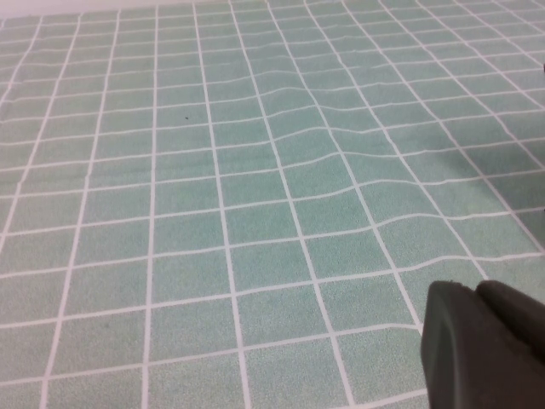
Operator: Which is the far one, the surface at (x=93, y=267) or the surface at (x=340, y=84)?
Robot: surface at (x=340, y=84)
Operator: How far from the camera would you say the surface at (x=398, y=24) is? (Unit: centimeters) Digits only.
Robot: 57.4
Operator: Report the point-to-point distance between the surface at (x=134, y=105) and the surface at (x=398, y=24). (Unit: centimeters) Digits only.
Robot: 31.0
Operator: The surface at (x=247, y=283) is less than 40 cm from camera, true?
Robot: Yes
